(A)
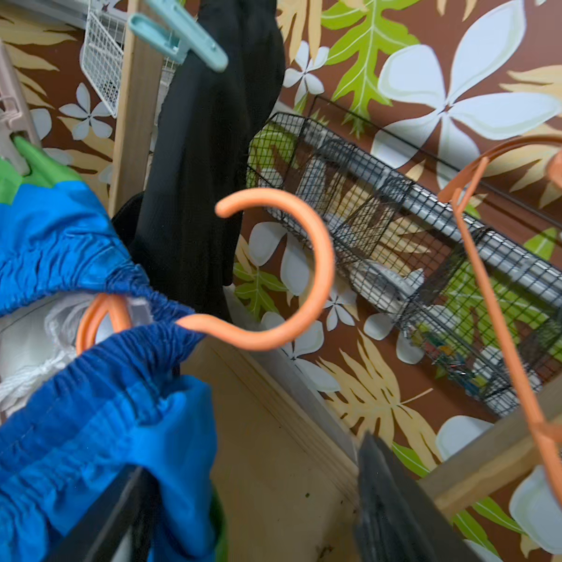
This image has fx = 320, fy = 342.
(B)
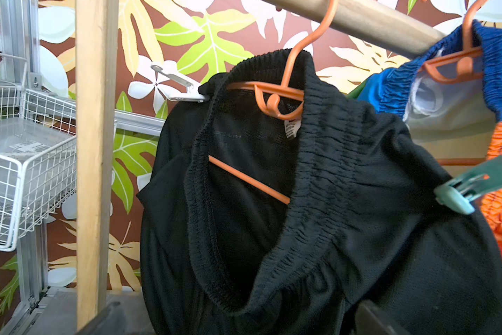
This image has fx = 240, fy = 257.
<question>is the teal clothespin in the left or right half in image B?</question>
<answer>right</answer>
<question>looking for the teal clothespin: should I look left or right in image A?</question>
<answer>left</answer>
